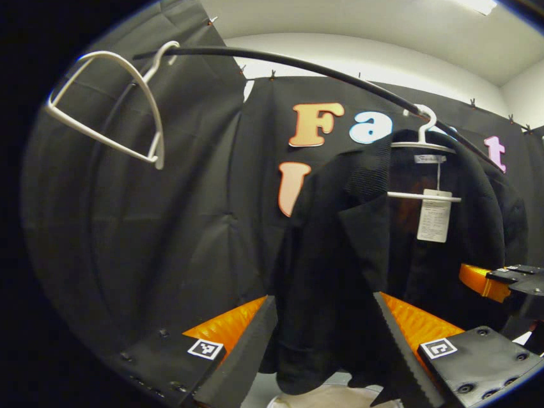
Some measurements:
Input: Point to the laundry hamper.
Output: I can't see the laundry hamper here.
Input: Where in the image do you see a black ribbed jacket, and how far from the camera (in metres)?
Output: (x=357, y=247), 0.261 meters
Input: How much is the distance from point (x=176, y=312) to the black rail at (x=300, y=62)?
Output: approximately 1.006 meters
